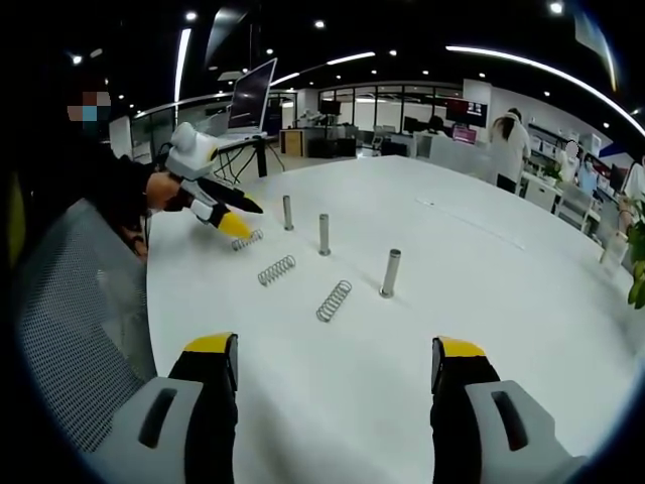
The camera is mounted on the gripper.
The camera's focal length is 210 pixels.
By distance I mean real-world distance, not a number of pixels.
line length point column 194, row 238 to point column 470, row 314	0.446 metres
line length point column 340, row 228 to point column 339, row 362	0.240 metres
line length point column 447, row 198 to point column 181, row 127	0.625 metres
point column 340, row 228 distance from viewpoint	0.366 metres
point column 339, row 362 distance from lens	0.165 metres
